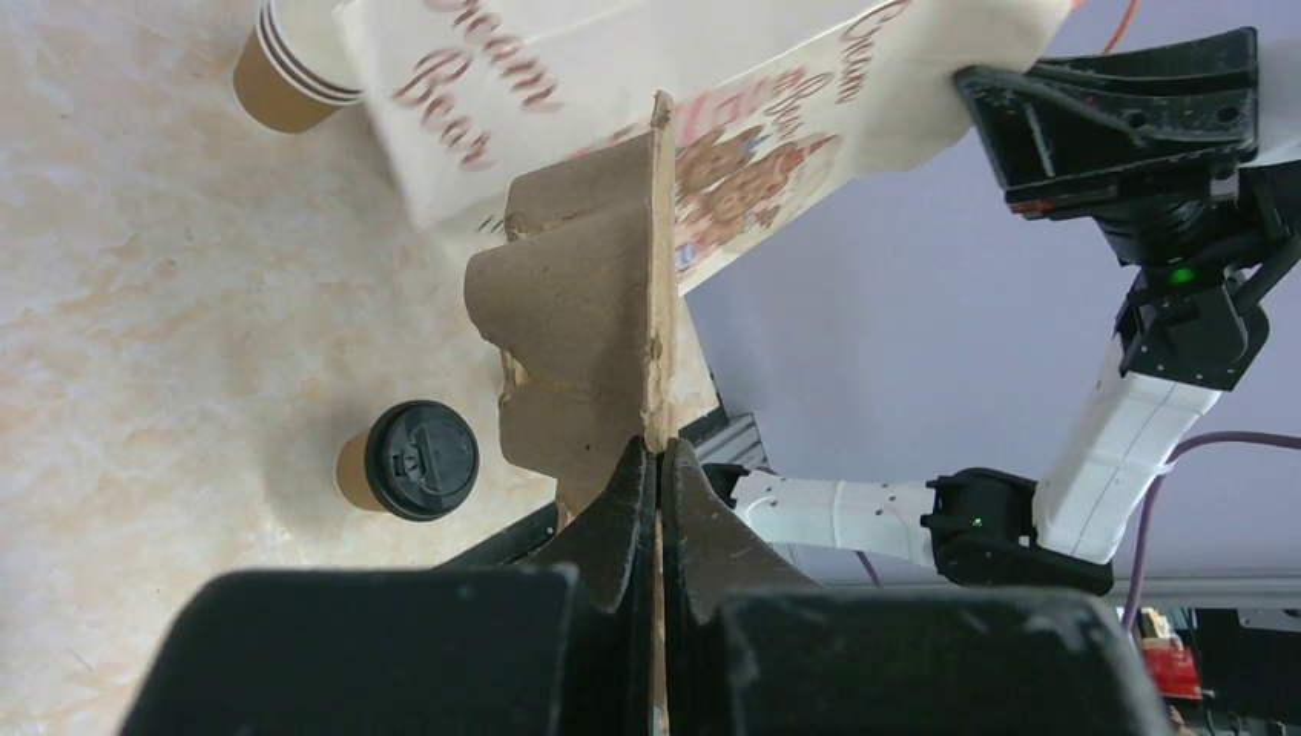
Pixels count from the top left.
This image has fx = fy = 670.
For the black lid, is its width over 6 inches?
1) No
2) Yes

1

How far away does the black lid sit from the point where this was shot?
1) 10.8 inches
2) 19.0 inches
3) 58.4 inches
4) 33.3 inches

2

